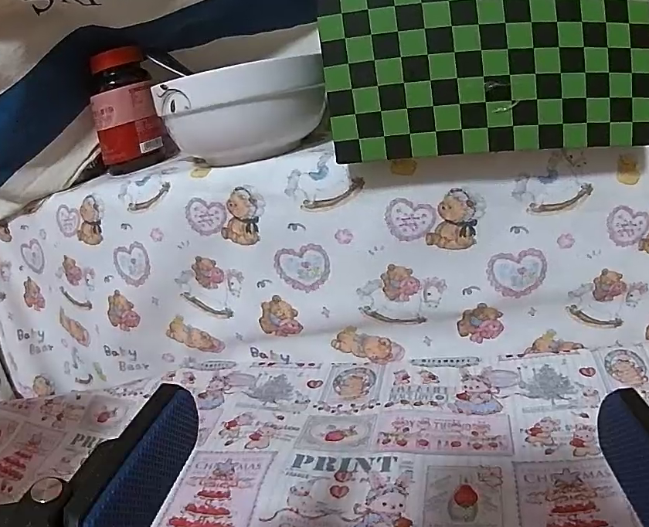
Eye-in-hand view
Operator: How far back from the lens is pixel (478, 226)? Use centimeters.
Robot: 26.1
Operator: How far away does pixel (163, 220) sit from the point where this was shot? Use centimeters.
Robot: 30.7
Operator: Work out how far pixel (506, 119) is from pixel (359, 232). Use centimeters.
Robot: 10.7
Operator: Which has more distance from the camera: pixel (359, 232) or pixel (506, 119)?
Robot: pixel (359, 232)
